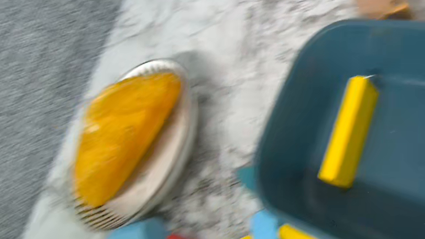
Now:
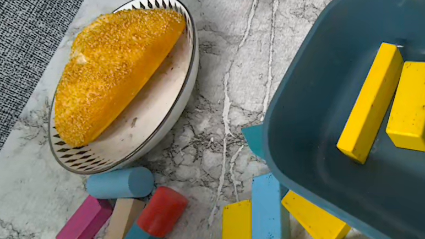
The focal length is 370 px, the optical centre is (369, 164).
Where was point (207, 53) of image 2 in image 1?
[203, 105]
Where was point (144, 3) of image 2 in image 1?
[143, 69]
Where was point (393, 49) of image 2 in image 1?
[363, 80]
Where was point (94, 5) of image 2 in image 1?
[102, 76]
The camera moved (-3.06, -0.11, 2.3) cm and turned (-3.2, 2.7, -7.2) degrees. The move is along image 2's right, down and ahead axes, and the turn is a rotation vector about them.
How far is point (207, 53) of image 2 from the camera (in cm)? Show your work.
In image 1: (203, 105)
Lens distortion: small, but non-square pixels can throw off triangulation
Depth by eye ≈ 43.1 cm
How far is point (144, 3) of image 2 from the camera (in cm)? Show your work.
In image 1: (143, 69)
Lens distortion: small, but non-square pixels can throw off triangulation
Depth by eye ≈ 44.0 cm
